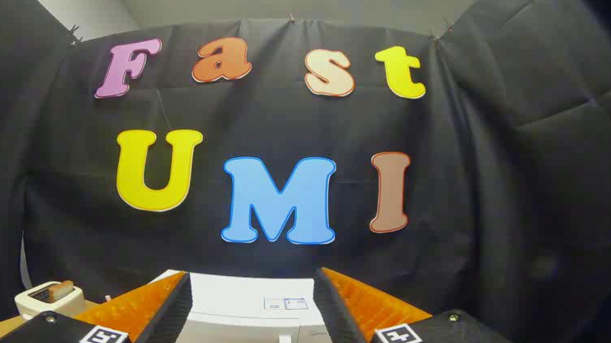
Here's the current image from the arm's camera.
Camera-to-white microwave at (247, 340) range, in cm? Format: JSON
Answer: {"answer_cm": 35.5}
Which is nearest the camera out of the spot at (414, 336) and the white toaster at (51, 299)? Format: JSON
Answer: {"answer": "spot at (414, 336)"}
Determine whether the spot at (291, 307) or the spot at (349, 222) is closer to the camera. Format: JSON
Answer: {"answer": "spot at (291, 307)"}
What is the true 3D distance from the spot at (397, 247) to the spot at (359, 27), in cm? Format: JSON
Answer: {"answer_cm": 101.7}
How far does the camera sit from the spot at (119, 35), in cm? Format: JSON
Answer: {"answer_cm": 82.1}
Range to the spot at (397, 247), in cm? Format: JSON
Answer: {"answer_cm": 81.3}
